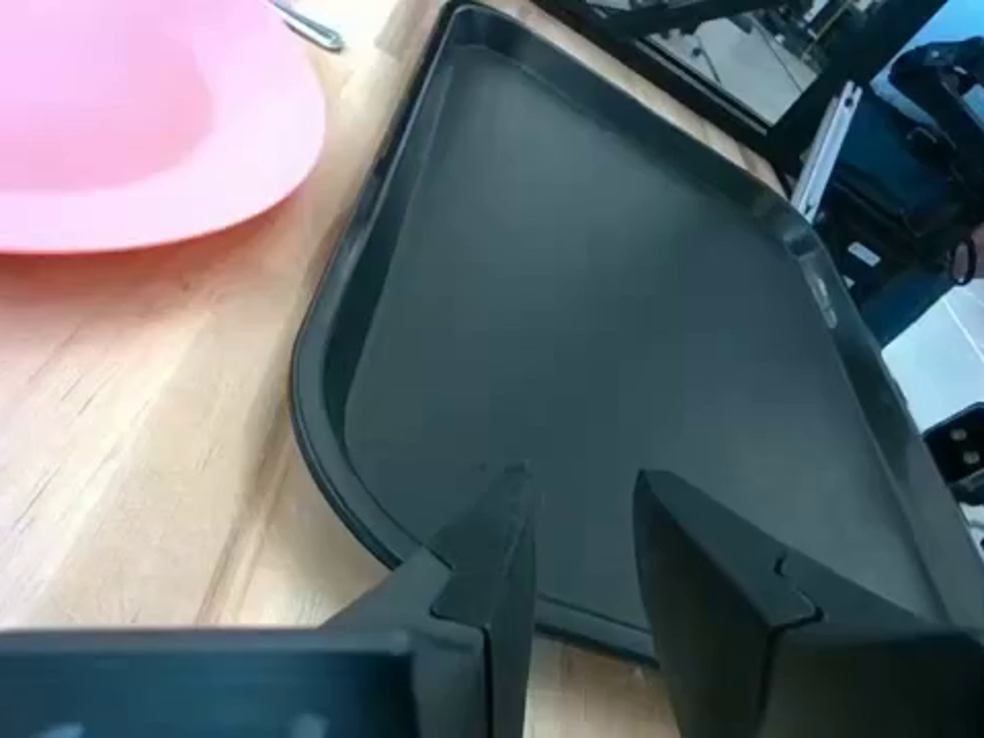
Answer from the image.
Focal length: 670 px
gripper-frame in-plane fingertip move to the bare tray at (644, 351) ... 3.9 cm right, then 3.1 cm down
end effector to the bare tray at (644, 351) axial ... 16.9 cm
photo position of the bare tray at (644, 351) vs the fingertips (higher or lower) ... higher
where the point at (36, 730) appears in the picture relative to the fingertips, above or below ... below
